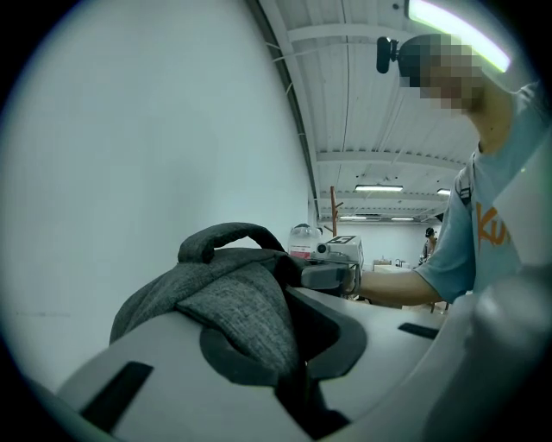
Input: What's the camera depth reading for the surface at (370, 146) (cm)? Use a full sentence.
Output: Along the camera's viewing axis, the surface at (370, 146) is 184.8 cm out.
Input: What's the camera depth reading for the surface at (286, 213) (cm)? Use a full sentence.
Output: Along the camera's viewing axis, the surface at (286, 213) is 111.7 cm out.
Input: What's the camera depth reading for the surface at (250, 219) (cm)? Use a full sentence.
Output: Along the camera's viewing axis, the surface at (250, 219) is 57.1 cm out.
Input: What's the camera depth reading for the surface at (288, 154) (cm)? Use a full sentence.
Output: Along the camera's viewing axis, the surface at (288, 154) is 122.1 cm out.
